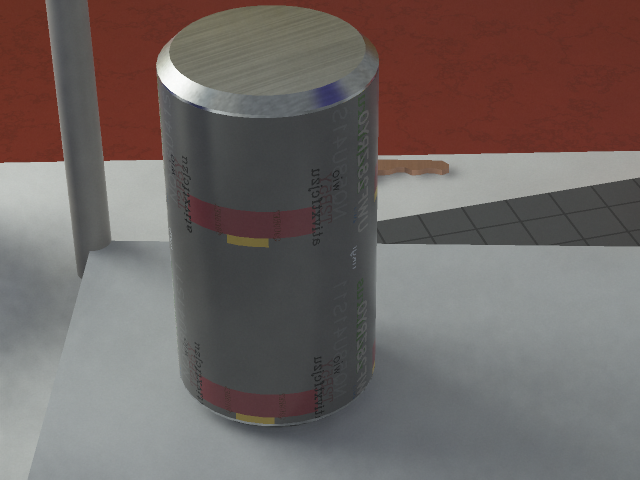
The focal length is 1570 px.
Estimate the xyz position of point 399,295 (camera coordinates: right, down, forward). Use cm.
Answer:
(2.9, 2.0, 56.7)

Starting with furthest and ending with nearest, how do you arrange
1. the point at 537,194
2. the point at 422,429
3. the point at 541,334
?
the point at 537,194 → the point at 541,334 → the point at 422,429

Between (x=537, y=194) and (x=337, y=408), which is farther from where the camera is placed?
(x=537, y=194)

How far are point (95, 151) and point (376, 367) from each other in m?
0.131

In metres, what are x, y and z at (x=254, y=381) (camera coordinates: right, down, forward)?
(-0.021, 0.044, 0.492)

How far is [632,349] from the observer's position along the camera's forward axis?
540 mm

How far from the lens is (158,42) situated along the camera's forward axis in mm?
2284

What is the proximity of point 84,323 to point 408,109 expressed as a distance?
1.585 metres

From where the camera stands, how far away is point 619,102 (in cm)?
212.4

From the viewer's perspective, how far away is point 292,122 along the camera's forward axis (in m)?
0.440

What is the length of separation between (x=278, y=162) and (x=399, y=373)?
0.114 meters

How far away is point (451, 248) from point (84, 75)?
151 mm

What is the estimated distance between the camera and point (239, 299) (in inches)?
18.72

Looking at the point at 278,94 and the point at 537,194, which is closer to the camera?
the point at 278,94

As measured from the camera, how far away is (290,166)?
44.8 centimetres

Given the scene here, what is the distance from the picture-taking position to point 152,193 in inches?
25.69

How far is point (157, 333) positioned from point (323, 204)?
0.378 ft

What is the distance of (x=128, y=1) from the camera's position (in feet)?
7.871

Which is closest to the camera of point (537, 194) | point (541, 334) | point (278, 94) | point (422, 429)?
point (278, 94)

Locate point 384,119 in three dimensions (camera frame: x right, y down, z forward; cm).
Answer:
(8.6, -16.1, 209.2)

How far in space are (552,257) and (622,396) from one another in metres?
0.082

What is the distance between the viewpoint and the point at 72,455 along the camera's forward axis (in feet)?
1.632
